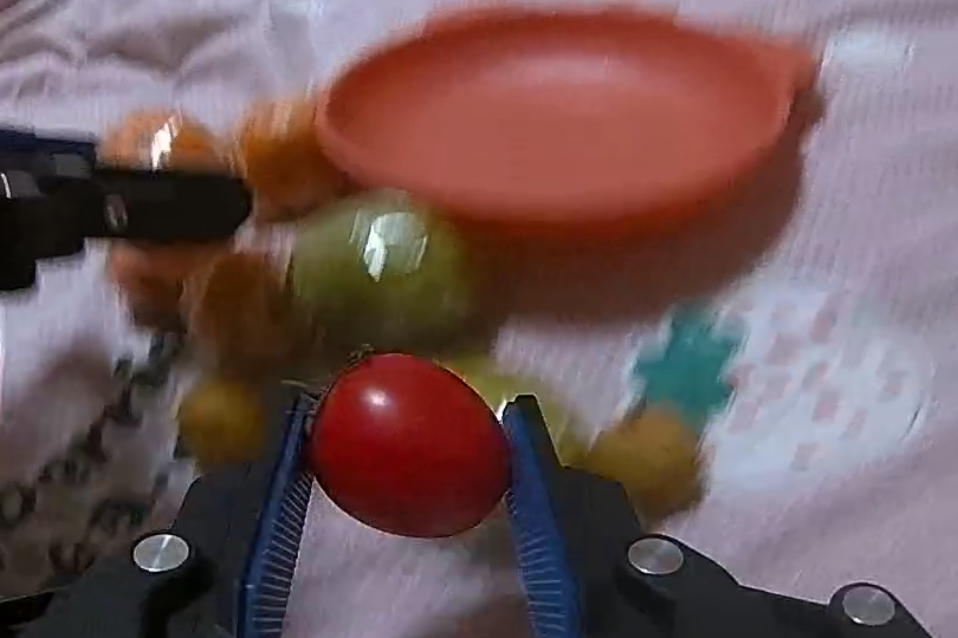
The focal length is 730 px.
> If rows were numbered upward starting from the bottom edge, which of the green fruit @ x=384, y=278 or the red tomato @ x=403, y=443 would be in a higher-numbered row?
the green fruit
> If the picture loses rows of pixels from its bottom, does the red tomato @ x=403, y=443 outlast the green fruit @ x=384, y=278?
no
